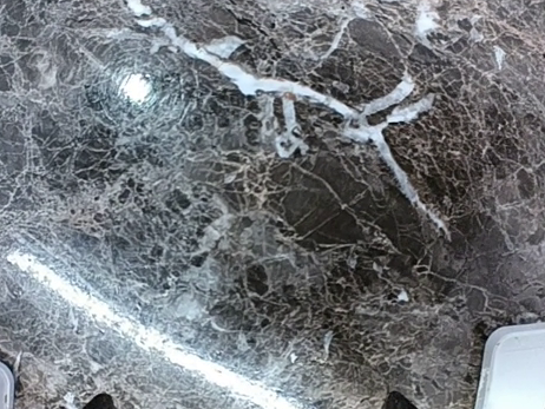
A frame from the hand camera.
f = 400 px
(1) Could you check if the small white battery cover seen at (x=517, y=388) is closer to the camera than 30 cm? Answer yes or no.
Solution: yes
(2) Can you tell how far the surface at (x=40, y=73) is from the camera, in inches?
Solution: about 5.7 in
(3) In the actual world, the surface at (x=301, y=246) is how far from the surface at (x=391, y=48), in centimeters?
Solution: about 7.7 cm
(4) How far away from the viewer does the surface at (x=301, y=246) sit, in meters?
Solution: about 0.138 m
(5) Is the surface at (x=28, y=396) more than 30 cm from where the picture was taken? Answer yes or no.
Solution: no
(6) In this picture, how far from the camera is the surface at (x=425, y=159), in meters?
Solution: about 0.133 m
